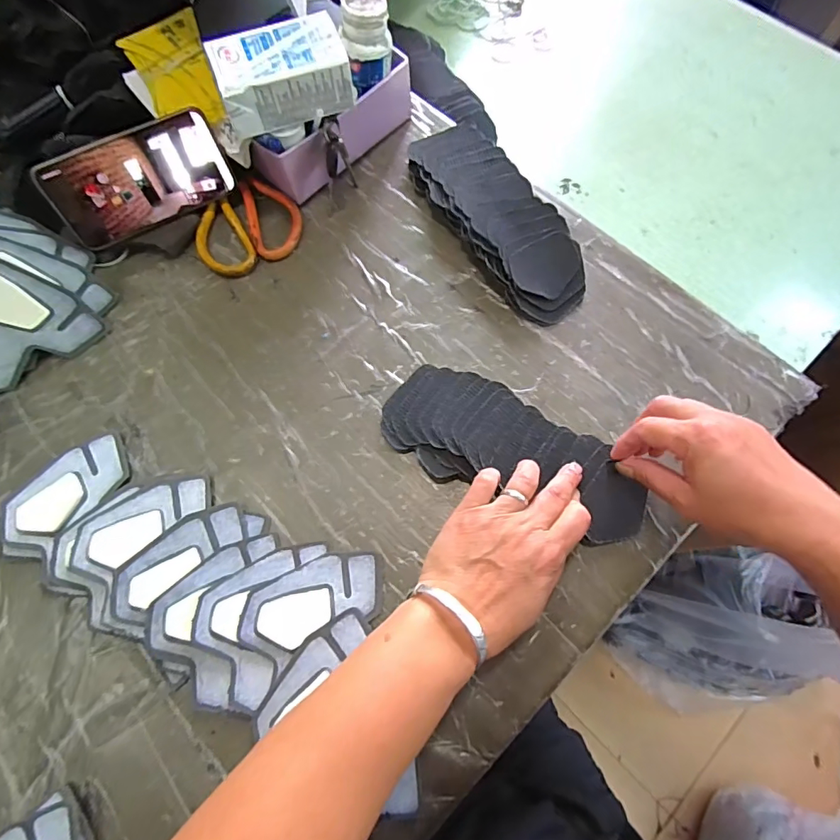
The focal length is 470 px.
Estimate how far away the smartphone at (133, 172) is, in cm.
44.5
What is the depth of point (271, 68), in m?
0.384
